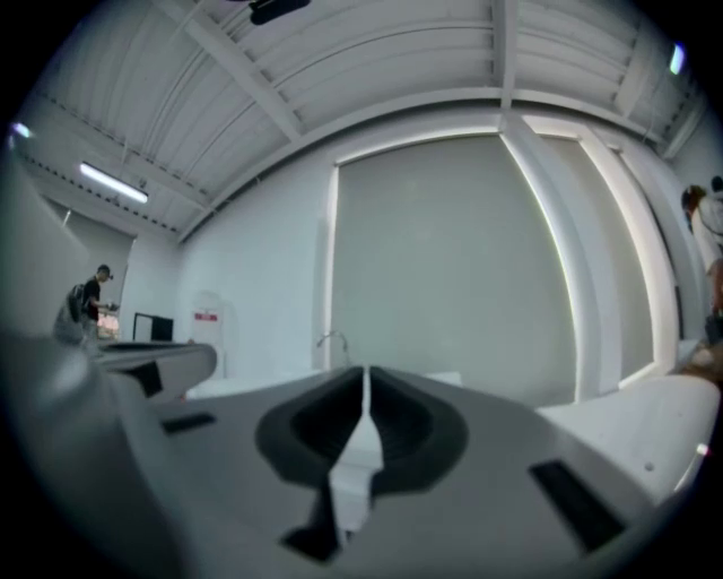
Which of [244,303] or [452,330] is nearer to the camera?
[452,330]

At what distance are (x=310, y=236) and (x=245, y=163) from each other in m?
1.59

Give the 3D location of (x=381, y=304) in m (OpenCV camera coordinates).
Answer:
(0.101, 0.106, 1.014)

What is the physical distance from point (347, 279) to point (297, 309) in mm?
374

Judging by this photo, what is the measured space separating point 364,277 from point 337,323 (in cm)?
35.1

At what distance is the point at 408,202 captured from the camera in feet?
3.58

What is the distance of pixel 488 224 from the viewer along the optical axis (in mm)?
867

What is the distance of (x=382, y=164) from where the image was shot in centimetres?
124.9

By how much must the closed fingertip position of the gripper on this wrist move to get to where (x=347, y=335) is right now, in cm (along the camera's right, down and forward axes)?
(-10.1, 25.2, 94.5)

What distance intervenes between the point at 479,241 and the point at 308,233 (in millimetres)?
1098

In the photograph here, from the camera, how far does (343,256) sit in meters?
1.19

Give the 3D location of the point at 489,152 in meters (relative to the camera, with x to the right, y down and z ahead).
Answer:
(0.967, -1.043, 0.932)

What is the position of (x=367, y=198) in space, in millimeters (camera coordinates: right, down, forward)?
(25, -679, 1222)

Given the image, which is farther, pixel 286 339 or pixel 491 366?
pixel 286 339

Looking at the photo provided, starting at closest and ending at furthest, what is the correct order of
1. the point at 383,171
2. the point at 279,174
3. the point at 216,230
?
the point at 383,171 → the point at 279,174 → the point at 216,230

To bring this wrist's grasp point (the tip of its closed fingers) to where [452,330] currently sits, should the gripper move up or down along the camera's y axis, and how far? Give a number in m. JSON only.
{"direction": "down", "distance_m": 0.181}

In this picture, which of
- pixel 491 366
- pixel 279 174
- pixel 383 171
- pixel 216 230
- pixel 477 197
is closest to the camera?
pixel 491 366

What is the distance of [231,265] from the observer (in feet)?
4.86

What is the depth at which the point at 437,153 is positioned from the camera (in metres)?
1.09

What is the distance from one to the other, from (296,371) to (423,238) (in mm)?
1120

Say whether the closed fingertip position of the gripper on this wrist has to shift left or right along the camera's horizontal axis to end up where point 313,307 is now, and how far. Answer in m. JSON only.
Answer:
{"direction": "left", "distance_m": 0.298}

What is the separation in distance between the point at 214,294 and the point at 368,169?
1.76 meters

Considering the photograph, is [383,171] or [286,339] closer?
[286,339]

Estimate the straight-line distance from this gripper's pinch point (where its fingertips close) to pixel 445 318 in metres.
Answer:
0.89

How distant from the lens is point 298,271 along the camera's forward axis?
1.09m

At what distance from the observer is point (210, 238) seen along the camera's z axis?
1.94 meters

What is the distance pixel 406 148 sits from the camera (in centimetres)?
120.3
